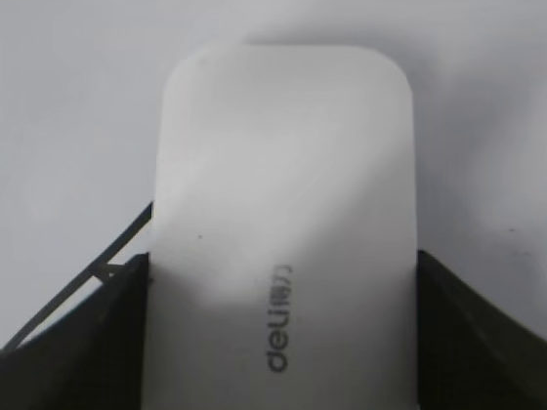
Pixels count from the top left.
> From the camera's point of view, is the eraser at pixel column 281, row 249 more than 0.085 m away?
Yep.
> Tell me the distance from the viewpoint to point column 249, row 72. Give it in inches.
I'd estimate 4.6 in.
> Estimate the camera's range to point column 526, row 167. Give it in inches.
About 6.3 in from the camera.
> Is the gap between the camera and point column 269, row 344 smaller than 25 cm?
Yep.
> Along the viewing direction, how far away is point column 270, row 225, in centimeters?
That's 11.0 cm.
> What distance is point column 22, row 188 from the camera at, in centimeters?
About 17.5 cm.
